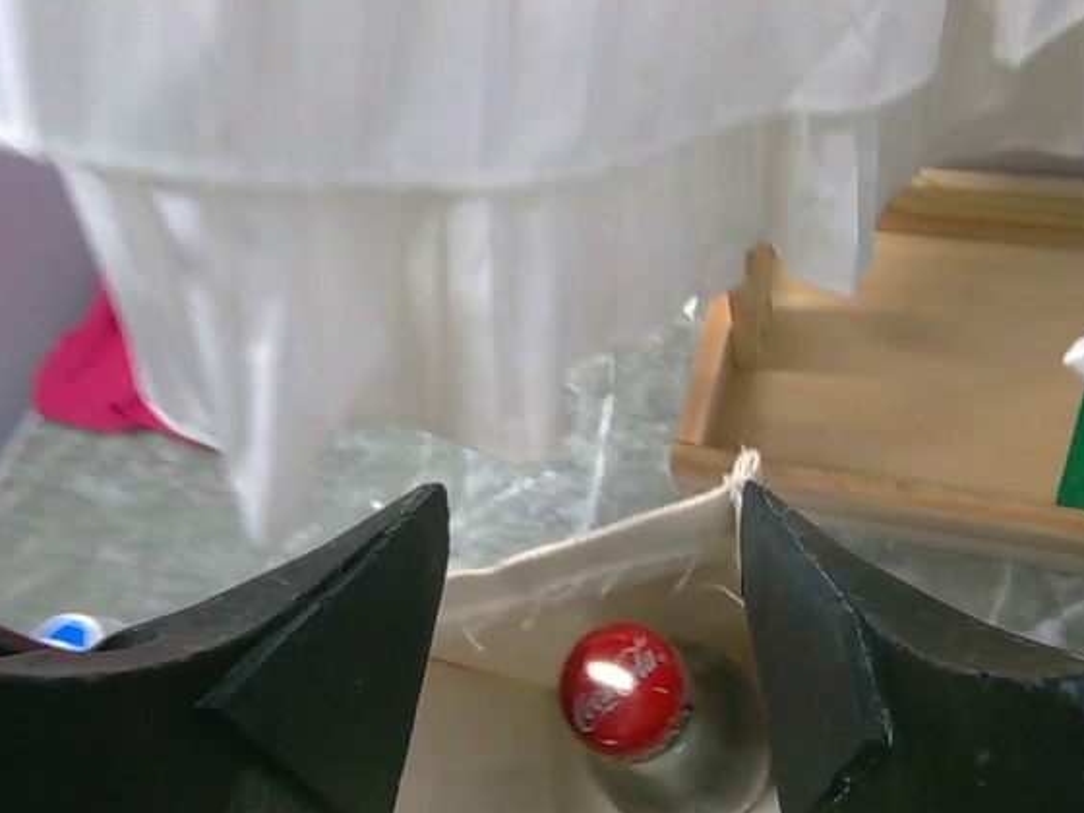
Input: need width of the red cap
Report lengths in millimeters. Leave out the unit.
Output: 26
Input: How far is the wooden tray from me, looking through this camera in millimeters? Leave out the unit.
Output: 469
